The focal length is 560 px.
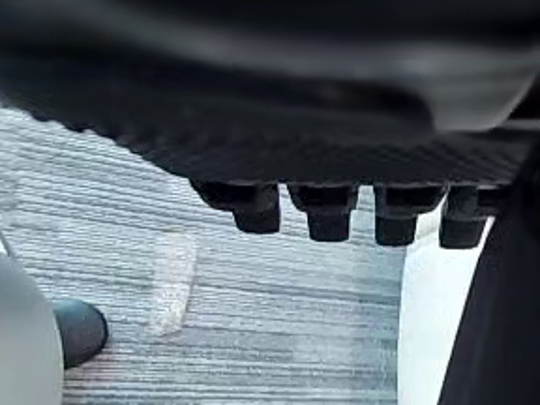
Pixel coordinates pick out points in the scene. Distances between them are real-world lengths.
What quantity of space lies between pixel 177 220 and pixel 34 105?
55.1 centimetres

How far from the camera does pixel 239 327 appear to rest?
59.7cm

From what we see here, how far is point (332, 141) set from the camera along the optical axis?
64 mm

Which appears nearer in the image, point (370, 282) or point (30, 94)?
point (30, 94)

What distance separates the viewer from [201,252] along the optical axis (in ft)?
2.00

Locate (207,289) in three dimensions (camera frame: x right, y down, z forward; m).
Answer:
(-0.066, 0.093, 0.601)

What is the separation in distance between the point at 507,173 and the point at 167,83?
38 millimetres

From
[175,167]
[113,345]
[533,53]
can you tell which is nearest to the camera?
[533,53]

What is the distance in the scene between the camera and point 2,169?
1.940 ft

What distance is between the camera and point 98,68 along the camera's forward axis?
5.6 cm

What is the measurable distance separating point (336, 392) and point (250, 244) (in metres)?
0.19

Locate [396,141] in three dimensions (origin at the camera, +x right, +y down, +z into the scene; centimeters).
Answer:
(1.4, -0.7, 6.1)

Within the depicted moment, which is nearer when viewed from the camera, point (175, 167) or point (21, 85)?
point (21, 85)

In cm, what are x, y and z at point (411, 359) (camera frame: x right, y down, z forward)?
(13.7, 15.3, 52.0)

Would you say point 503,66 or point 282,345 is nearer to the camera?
point 503,66

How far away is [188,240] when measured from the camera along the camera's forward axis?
0.61 meters

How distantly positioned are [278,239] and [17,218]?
0.25 metres

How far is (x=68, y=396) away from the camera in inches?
21.78

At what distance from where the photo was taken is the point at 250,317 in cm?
60.2

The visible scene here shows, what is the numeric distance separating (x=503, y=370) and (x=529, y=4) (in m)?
0.03

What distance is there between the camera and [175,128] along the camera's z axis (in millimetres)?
66

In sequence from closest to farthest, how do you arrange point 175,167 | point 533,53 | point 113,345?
point 533,53, point 175,167, point 113,345
